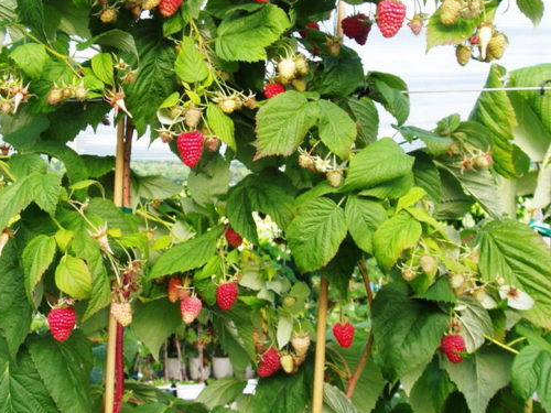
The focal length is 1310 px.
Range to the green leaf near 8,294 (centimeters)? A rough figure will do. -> 110 cm
